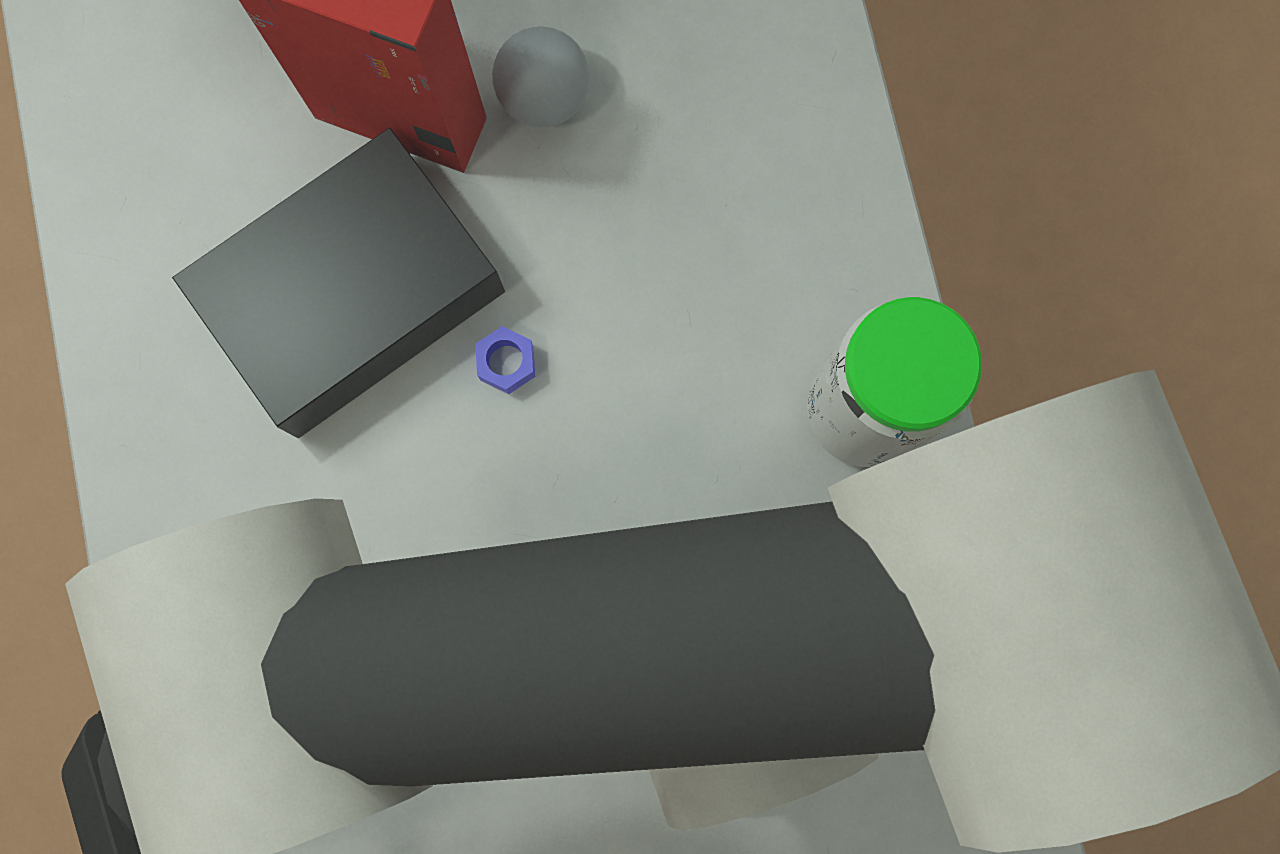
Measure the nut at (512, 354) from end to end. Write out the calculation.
True size ~ 3.6 cm
Opposite edges: (478, 377), (531, 343)
Size in the image = sqrt((531 - 478)**2 + (377 - 343)**2) = 63 px
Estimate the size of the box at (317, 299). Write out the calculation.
True size ~ 14.7 cm
Opposite edges: (231, 360), (449, 207)
Size in the image = sqrt((449 - 231)**2 + (360 - 207)**2) = 266 px
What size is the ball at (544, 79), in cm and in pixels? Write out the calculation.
True size ~ 5.6 cm
Opposite edges: (505, 41), (576, 111)
Size in the image = sqrt((576 - 505)**2 + (111 - 41)**2) = 100 px
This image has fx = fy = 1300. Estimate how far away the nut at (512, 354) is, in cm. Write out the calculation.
Depth = focal length * true size / size in the image = 1300 * 3.6 / 63 = 74.3 cm
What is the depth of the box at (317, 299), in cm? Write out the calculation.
Depth = focal length * true size / size in the image = 1300 * 14.7 / 266 = 71.8 cm
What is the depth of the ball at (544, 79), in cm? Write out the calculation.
Depth = focal length * true size / size in the image = 1300 * 5.6 / 100 = 72.8 cm
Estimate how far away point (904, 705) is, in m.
0.364
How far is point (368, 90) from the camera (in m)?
0.696
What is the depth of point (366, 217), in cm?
72.9
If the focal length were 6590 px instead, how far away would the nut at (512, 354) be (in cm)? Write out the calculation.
Depth = focal length * true size / size in the image = 6590 * 3.6 / 63 = 376.6 cm
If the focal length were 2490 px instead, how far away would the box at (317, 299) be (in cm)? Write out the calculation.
Depth = focal length * true size / size in the image = 2490 * 14.7 / 266 = 137.6 cm
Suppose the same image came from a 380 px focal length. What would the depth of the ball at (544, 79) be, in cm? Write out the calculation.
Depth = focal length * true size / size in the image = 380 * 5.6 / 100 = 21.3 cm
